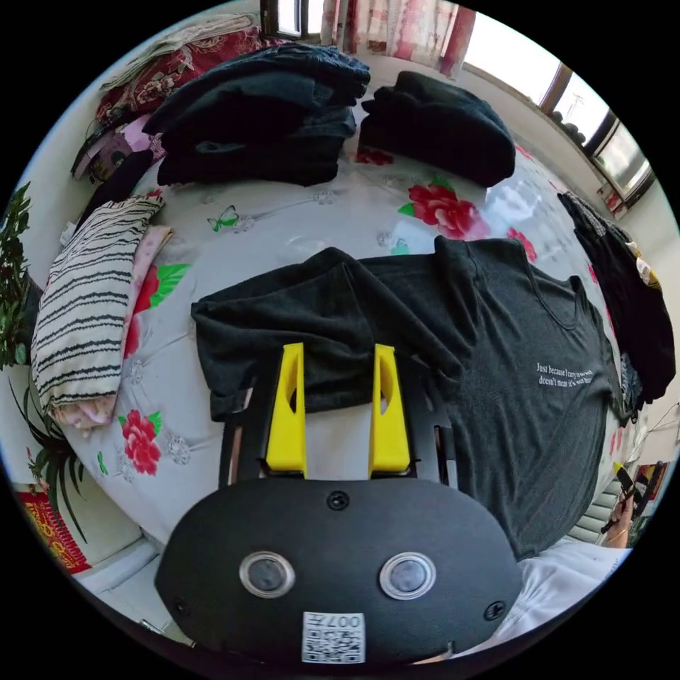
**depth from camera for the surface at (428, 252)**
around 21.8 cm

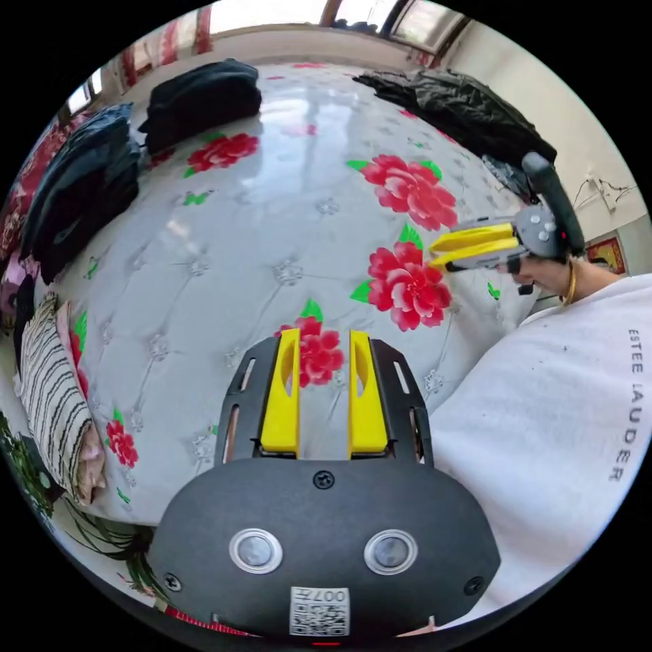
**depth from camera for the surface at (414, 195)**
around 26.9 cm

